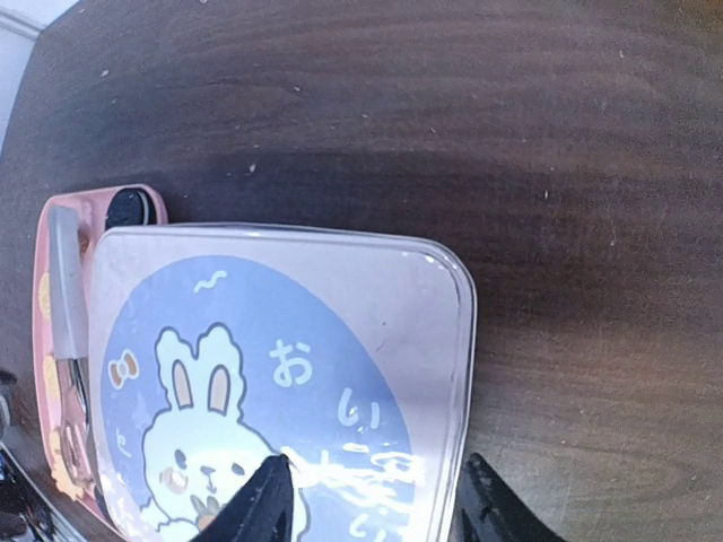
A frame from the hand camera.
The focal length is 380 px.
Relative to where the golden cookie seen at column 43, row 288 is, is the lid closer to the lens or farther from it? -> closer
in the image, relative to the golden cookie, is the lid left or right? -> right
